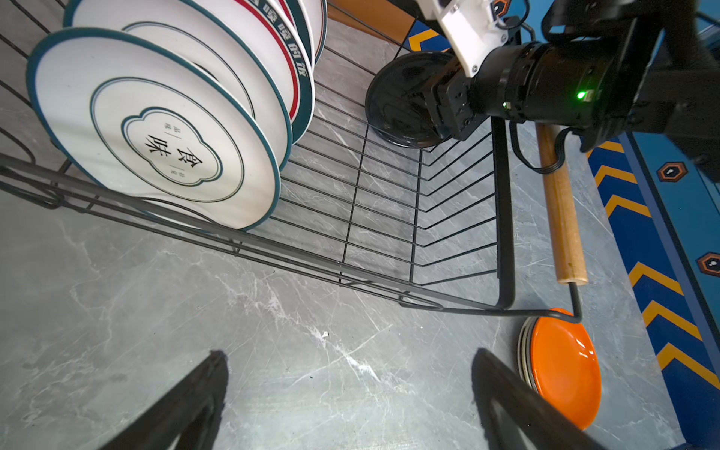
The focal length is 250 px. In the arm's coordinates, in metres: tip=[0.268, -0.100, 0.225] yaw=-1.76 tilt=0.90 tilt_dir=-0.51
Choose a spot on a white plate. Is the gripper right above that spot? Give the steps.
White plate: pixel (143, 120)
Going straight down, the gripper lands at: (277, 340)
Gap right in the image ~ -0.124 m
Gap up in the image ~ 0.148 m
Image right, in the arm's axes = (cos(yaw), sin(yaw)) = (cos(-1.76), sin(-1.76)) = (-0.188, -0.982)
Image up, in the arm's axes = (-sin(yaw), cos(yaw)) = (0.982, -0.188)
Move = gap right * image right + gap up * image up = -0.124 * (-0.188, -0.982) + 0.148 * (0.982, -0.188) = (0.169, 0.094) m
New position = tip + move = (0.268, -0.100) + (0.169, 0.094) = (0.437, -0.006) m
Distance to move = sqrt(0.169**2 + 0.094**2) = 0.193 m
Lined up (within 0.02 m)? 0.193 >= 0.02, so no
